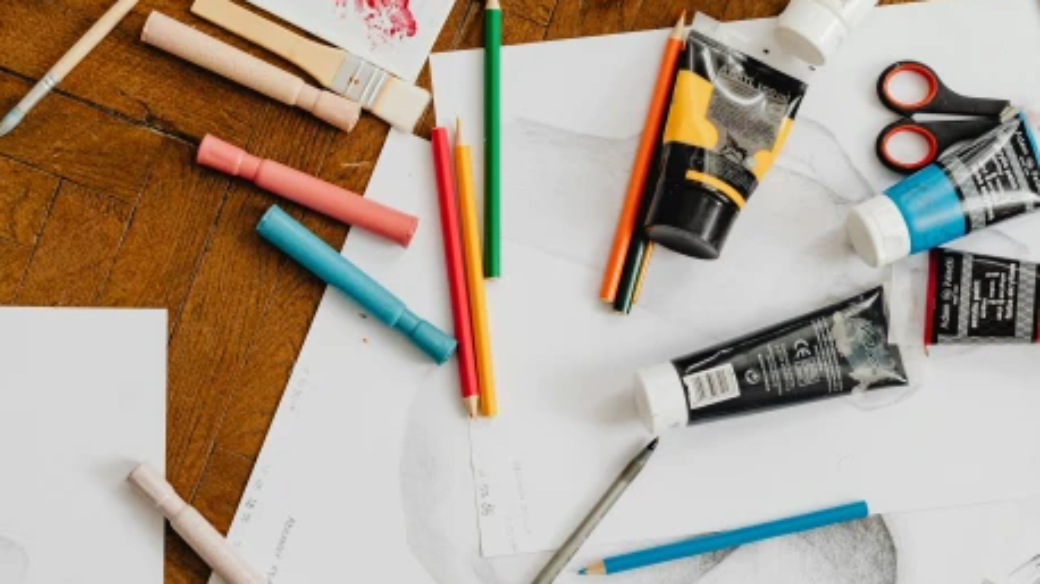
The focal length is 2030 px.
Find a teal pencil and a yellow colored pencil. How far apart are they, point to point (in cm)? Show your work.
Teal pencil: pixel (491, 135), depth ≈ 120.9 cm
Yellow colored pencil: pixel (475, 276), depth ≈ 120.7 cm
Gap across the image ≈ 8.5 cm
Depth gap = 120.9 − 120.7 = 0.2 cm
Straight-line distance = √(gap across the image² + depth gap²) = √(8.5² + 0.2²) = 8.5 cm
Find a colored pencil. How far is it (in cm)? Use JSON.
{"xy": [455, 269], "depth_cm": 120.8}
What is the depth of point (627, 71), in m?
1.218
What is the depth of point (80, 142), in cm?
121.1
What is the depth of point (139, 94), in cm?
121.1
